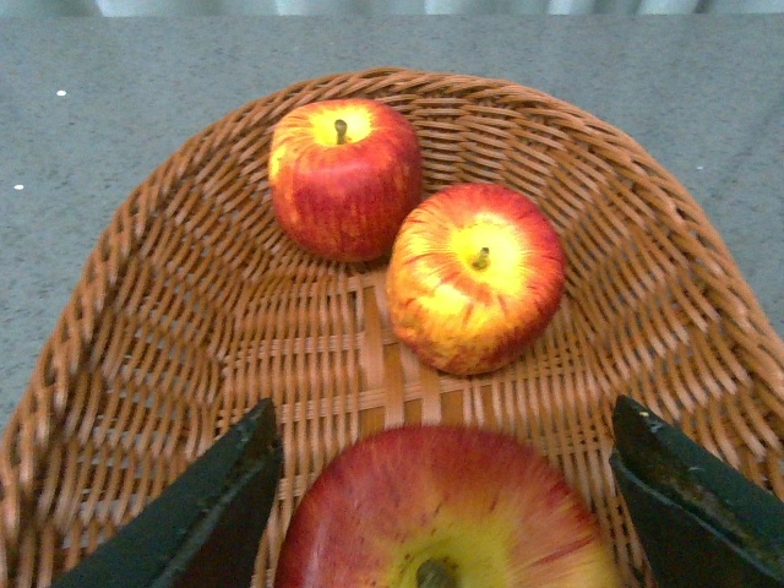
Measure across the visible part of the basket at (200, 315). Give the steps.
True size ~ 24.1 cm
Opposite edges: (55, 327), (771, 327)
Size in the image = 771 - 55 = 716 px
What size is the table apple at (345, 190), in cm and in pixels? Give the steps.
True size ~ 7.3 cm
Opposite edges: (345, 98), (345, 261)
Size in the image = 261 - 98 = 163 px
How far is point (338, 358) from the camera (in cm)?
21.7
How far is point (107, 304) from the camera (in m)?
0.179
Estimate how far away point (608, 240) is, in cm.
21.7
